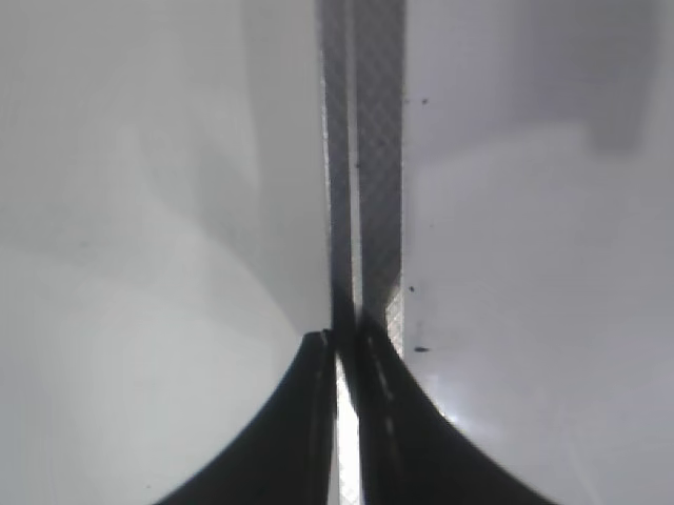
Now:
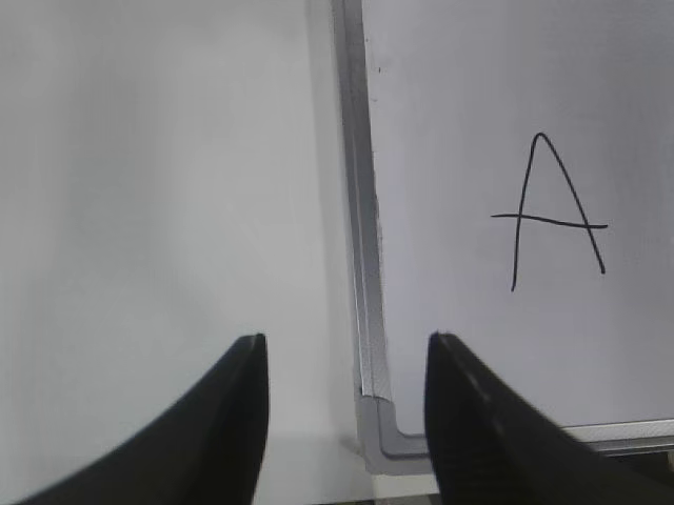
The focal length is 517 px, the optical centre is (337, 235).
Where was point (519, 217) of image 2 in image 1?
out of view
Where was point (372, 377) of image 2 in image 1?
out of view
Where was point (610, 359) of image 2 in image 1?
out of view
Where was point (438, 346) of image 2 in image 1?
on the gripper
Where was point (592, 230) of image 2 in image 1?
out of view
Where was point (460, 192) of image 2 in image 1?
out of view
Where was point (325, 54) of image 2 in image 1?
[302, 283]
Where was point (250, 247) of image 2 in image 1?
out of view
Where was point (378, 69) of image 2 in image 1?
[434, 328]
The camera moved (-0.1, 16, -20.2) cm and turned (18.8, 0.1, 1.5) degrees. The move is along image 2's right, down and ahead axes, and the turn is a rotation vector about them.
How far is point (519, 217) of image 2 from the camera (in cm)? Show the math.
Match in image 1: out of view, so can't triangulate
Depth by eye ~ 31.6 cm
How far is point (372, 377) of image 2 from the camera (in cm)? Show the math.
Match in image 1: out of view, so can't triangulate
Depth by eye ~ 31.5 cm
